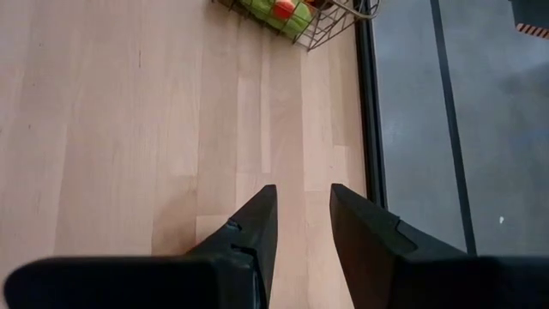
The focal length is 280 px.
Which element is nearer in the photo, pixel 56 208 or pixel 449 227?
pixel 56 208

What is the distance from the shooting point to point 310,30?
431 millimetres

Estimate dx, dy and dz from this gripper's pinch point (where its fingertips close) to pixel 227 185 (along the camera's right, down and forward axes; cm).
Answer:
(-6.7, 1.9, 24.0)

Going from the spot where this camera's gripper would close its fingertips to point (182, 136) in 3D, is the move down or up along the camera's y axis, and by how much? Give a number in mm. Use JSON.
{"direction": "up", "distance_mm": 42}

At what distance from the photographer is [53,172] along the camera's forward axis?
0.295 m

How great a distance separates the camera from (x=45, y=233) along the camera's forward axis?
0.929 ft

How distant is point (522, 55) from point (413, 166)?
1.482 m

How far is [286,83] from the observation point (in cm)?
40.2

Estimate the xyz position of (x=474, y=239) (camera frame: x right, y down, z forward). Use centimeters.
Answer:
(116.0, 48.2, 158.9)

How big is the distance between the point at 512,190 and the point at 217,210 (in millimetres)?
2147

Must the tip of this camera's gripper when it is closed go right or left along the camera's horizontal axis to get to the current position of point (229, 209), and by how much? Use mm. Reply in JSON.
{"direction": "left", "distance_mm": 65}

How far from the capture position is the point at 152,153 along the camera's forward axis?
329mm

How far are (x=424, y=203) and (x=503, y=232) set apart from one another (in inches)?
24.24

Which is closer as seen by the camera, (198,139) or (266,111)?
(198,139)

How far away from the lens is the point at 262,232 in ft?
0.231

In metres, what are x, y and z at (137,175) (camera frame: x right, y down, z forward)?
(-0.156, 0.022, 0.320)

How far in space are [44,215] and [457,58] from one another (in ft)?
7.446

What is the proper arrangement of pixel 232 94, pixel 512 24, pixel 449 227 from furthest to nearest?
pixel 512 24 > pixel 449 227 > pixel 232 94

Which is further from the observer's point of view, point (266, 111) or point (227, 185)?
point (266, 111)

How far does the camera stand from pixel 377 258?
0.066m

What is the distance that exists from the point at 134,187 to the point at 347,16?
16.35 inches

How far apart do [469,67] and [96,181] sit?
7.488 ft

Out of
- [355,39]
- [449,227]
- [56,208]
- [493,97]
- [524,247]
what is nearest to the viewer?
[56,208]

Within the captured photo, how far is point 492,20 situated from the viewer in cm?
207.1

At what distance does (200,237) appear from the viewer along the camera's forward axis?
0.328 m

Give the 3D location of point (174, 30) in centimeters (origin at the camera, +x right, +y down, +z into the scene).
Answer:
(-13.0, -16.6, 36.6)

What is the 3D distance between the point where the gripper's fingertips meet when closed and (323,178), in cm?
28.9
